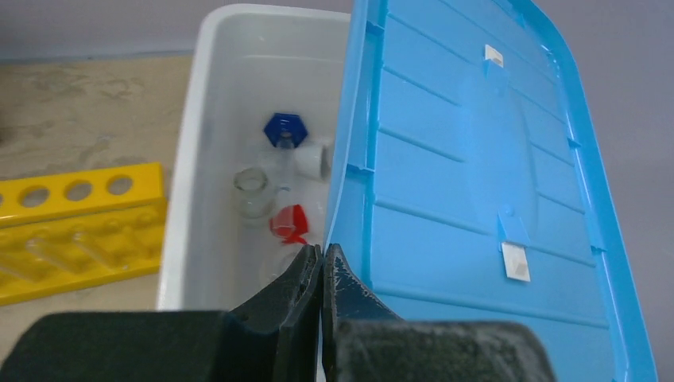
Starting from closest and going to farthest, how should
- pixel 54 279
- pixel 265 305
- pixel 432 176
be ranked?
pixel 265 305
pixel 432 176
pixel 54 279

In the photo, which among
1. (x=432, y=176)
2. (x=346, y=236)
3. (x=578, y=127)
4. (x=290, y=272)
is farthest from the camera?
(x=578, y=127)

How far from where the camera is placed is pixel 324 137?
0.453 metres

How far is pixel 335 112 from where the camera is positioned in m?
0.432

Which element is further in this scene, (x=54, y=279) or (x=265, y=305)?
(x=54, y=279)

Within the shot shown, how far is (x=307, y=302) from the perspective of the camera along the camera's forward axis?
0.277 feet

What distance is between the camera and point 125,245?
346mm

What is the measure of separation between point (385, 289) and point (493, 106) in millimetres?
165

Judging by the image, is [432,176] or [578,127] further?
[578,127]

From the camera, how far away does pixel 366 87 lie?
7.67 inches

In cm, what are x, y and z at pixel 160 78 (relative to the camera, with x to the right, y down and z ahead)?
(-26.0, -16.7, 48.8)

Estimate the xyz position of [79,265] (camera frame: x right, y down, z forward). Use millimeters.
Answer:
(-257, 69, 331)

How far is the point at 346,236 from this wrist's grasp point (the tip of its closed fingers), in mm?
14

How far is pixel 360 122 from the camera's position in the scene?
0.600 ft

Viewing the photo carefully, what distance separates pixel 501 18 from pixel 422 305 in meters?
0.267

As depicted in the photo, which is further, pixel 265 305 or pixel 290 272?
pixel 290 272

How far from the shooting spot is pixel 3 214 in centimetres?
27.4

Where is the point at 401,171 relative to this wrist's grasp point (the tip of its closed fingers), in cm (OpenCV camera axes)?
(3.9, -3.6, 3.2)

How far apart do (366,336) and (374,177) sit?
0.140 m

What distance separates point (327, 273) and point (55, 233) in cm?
30.8

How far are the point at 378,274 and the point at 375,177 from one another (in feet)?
0.155

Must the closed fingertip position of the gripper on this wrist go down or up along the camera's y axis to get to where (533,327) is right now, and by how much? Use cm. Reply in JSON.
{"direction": "down", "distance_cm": 5.1}

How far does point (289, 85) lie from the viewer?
390 mm

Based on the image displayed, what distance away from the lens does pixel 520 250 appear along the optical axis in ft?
0.661

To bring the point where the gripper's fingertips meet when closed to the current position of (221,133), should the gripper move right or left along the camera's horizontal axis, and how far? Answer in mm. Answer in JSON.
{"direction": "left", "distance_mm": 103}

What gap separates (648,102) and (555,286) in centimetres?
32.4

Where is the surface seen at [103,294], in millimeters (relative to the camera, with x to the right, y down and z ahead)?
(-239, 100, 340)
